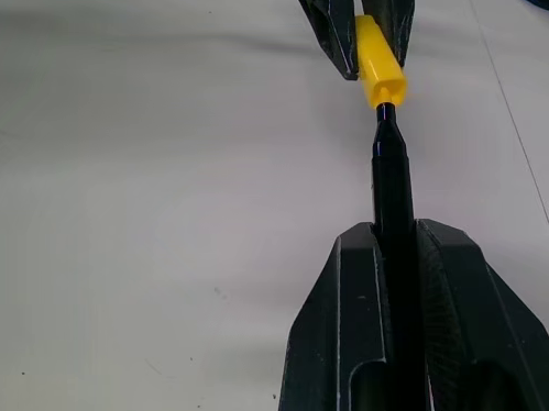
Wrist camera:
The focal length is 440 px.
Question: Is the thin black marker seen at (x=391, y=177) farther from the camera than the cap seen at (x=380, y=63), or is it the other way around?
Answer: The cap.

